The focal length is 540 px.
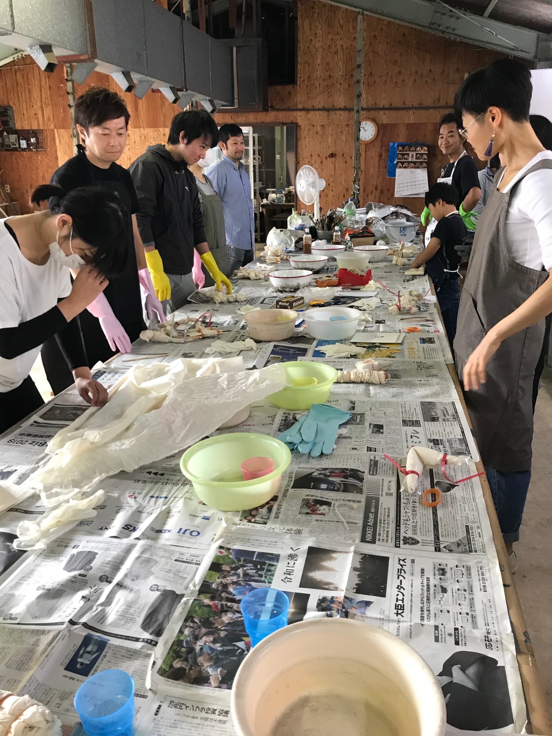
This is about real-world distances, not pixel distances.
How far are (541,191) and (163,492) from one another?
1.24 meters

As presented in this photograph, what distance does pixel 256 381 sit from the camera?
4.91 feet

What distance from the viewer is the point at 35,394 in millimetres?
1818

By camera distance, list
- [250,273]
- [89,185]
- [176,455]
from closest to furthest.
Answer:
[176,455] → [89,185] → [250,273]

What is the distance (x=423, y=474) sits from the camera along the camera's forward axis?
122 centimetres

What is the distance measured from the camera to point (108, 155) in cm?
240

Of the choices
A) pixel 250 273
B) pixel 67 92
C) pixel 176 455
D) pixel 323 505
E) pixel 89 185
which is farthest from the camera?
pixel 67 92

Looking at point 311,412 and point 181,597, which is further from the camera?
point 311,412

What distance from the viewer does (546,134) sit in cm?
215

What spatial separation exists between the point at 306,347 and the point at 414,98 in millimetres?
7007

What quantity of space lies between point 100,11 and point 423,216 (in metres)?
2.77

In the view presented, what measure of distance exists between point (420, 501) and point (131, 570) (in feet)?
1.95

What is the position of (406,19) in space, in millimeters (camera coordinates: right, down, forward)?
(1590, -4256, 6648)

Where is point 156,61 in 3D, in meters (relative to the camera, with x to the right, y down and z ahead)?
(-1.03, -2.64, 4.69)

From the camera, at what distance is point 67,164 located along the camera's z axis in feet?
7.61

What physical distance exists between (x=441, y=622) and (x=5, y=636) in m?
0.66

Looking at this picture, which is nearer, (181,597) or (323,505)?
(181,597)

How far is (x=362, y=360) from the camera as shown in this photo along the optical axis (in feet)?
6.51

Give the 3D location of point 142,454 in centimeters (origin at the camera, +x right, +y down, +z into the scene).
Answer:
(-32, 21, 130)

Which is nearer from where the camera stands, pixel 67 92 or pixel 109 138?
pixel 109 138

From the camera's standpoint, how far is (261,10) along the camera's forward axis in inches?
305

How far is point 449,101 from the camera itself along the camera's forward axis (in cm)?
768

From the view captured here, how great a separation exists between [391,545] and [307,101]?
8.25 m
